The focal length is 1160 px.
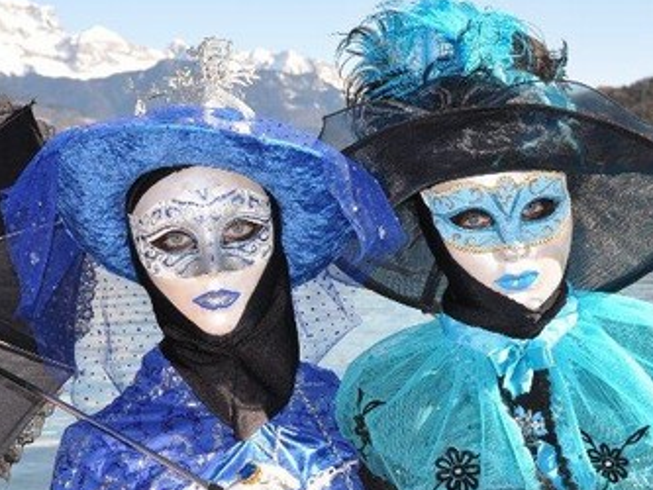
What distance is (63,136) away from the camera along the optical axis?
244cm

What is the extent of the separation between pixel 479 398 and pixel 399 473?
22 centimetres

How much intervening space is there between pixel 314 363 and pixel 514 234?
0.60 metres

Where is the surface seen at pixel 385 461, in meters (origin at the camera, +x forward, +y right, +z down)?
(2.36, 0.12, 0.44)

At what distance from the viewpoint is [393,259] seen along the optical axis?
2816 mm

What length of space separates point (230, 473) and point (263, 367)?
23 centimetres

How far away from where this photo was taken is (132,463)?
2.37m

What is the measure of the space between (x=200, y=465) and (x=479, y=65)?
1.03 metres

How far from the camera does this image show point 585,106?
244 cm

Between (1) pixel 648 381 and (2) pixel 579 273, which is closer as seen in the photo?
(1) pixel 648 381

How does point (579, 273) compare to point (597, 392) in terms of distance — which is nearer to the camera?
point (597, 392)

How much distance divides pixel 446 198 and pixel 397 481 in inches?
23.2

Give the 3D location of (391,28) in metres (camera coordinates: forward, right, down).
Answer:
(2.62, 0.15, -0.49)

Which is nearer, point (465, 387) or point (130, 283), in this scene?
point (465, 387)

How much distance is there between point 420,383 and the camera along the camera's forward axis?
7.80 feet

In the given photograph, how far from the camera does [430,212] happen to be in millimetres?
2500

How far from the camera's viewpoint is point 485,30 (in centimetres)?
252

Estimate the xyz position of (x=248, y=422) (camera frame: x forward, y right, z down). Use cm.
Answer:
(243, -16, 37)

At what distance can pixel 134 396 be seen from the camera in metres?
2.47

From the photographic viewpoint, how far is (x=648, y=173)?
2686 millimetres

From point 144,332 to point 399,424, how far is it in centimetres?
65
